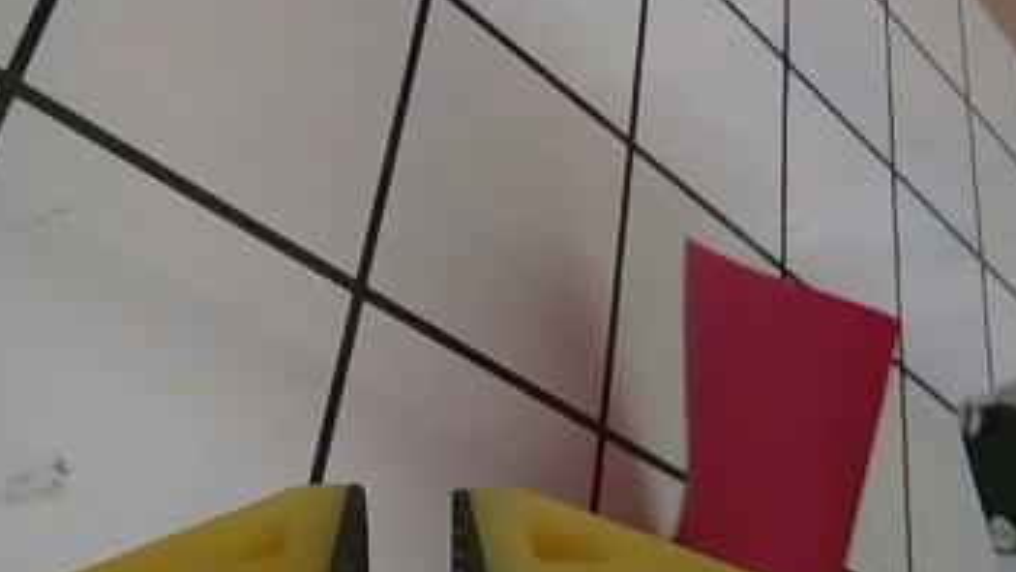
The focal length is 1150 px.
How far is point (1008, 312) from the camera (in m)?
0.607
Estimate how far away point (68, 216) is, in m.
0.233
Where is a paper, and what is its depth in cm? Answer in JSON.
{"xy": [779, 422], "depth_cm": 27.3}
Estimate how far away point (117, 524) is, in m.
0.223
